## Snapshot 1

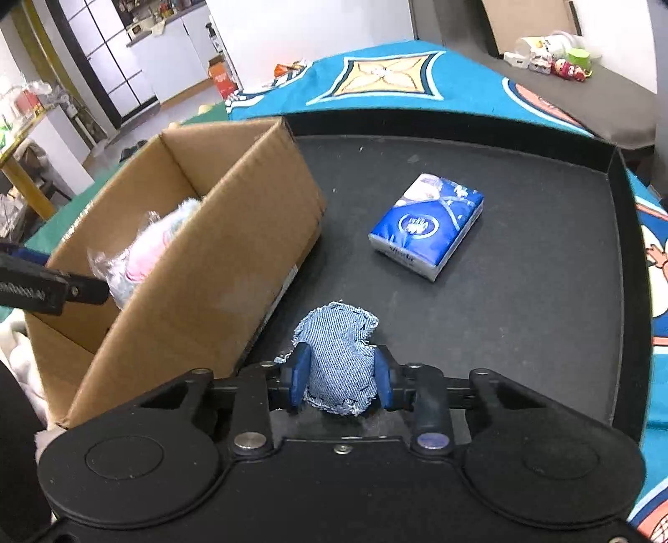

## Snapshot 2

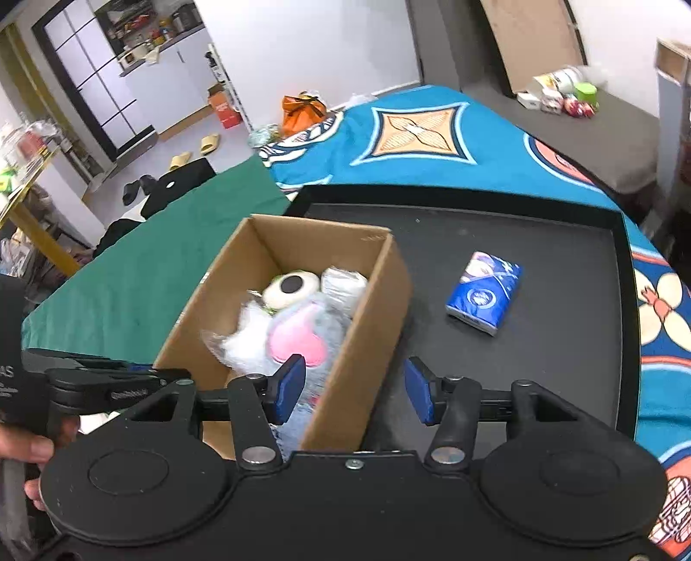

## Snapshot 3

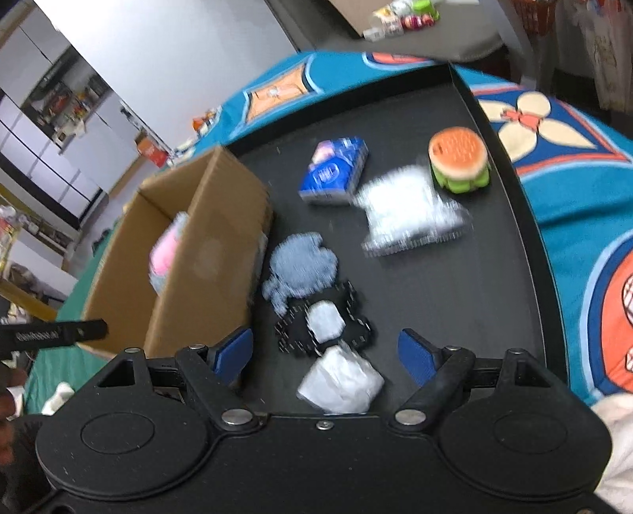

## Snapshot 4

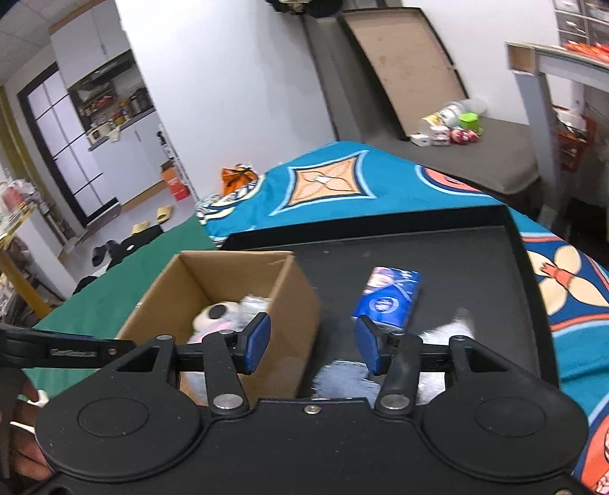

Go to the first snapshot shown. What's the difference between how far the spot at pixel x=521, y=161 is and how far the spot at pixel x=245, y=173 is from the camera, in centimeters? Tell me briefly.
by 8.0 cm
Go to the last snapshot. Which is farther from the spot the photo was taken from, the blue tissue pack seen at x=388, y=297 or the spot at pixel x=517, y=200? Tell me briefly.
Probably the spot at pixel x=517, y=200.
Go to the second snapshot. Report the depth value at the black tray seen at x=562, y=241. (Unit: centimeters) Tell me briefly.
28.9 cm.
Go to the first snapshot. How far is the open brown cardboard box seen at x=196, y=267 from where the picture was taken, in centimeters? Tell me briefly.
Depth: 12.8 cm.
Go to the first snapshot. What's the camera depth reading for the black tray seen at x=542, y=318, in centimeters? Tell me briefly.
Approximately 15.4 cm.
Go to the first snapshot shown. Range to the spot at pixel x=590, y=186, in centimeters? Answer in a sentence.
It's roughly 18.8 cm from the lens.
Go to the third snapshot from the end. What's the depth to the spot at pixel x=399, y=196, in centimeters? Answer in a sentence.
It's 37.0 cm away.
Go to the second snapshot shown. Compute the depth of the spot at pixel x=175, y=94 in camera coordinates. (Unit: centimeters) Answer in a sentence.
I'd say 186.7 cm.
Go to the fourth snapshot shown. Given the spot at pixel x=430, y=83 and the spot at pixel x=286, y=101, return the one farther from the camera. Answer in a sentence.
The spot at pixel x=286, y=101 is more distant.
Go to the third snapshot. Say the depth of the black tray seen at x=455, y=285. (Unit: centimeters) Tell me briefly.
18.5 cm from the camera.
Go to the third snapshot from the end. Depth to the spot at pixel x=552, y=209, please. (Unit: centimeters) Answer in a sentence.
The depth is 29.5 cm.
